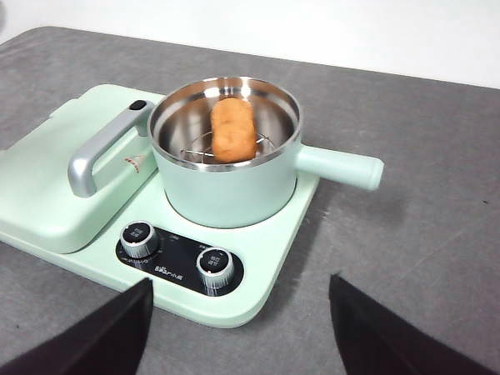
- If one person said the orange-brown potato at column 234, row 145 is left of the lid and another said the lid is left of the orange-brown potato, which claim would be wrong, the first claim or the second claim?
Options: the second claim | the first claim
- the first claim
- In a pixel editor, which arrow, left or right, would you hold to drag a marker placed on the lid over to the orange-brown potato?
Options: left | right
- right
